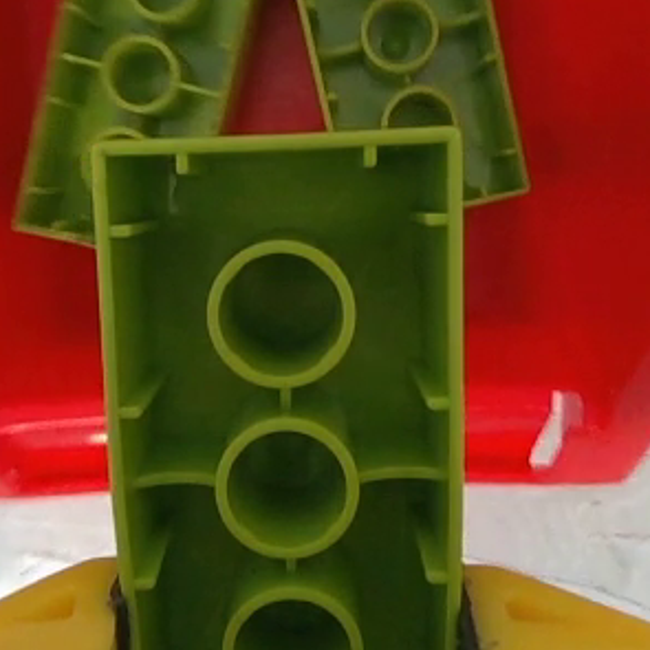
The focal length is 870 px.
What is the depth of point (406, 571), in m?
0.084
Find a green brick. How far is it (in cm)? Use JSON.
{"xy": [280, 272], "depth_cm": 8.0}
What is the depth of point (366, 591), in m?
0.085
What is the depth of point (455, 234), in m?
0.070
